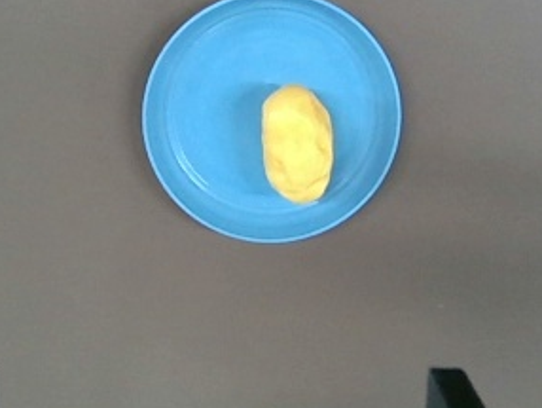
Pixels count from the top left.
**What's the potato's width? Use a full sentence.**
The breadth of the potato is about 5.1 cm.

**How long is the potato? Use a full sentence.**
The span of the potato along its longest direction is 8.9 cm.

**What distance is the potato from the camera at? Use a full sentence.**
The potato lies at roughly 52.9 cm from the camera.

